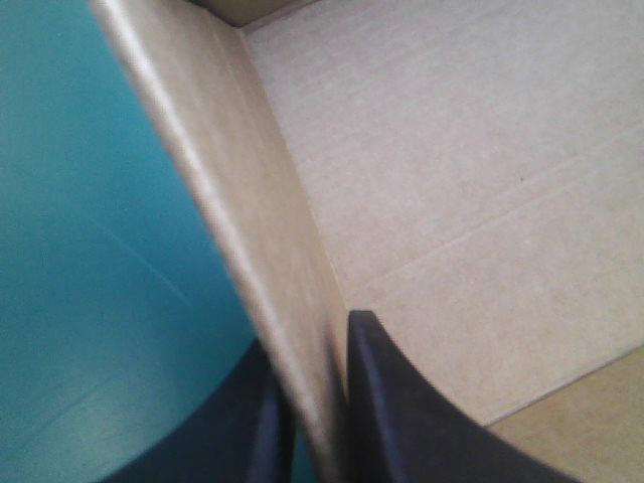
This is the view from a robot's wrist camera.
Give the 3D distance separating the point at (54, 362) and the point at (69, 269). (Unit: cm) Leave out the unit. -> 4.9
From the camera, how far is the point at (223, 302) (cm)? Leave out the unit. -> 26.6
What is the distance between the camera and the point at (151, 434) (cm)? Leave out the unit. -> 26.1
